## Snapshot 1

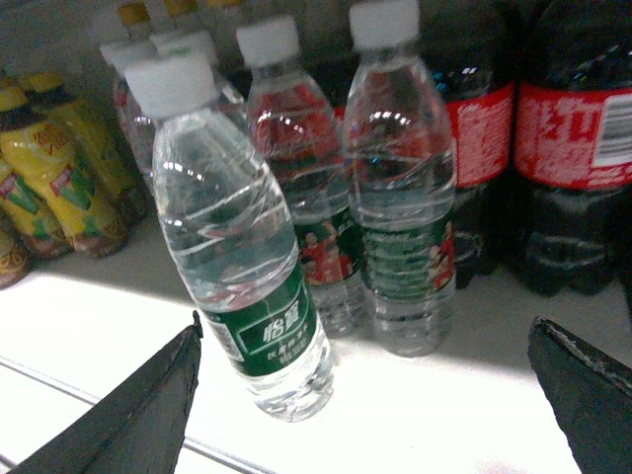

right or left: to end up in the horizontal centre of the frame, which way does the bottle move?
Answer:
right
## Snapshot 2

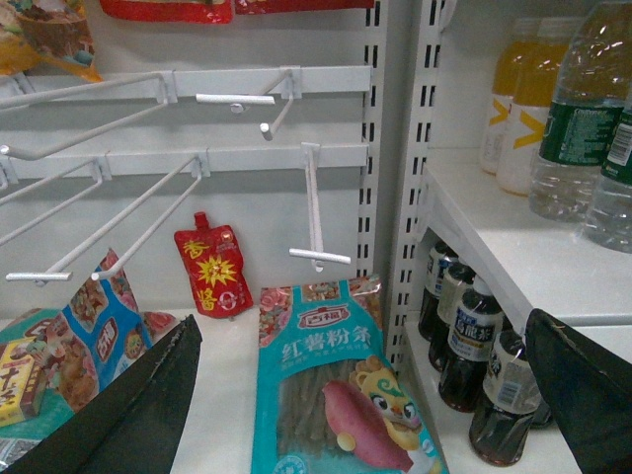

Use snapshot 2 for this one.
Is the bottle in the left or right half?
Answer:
right
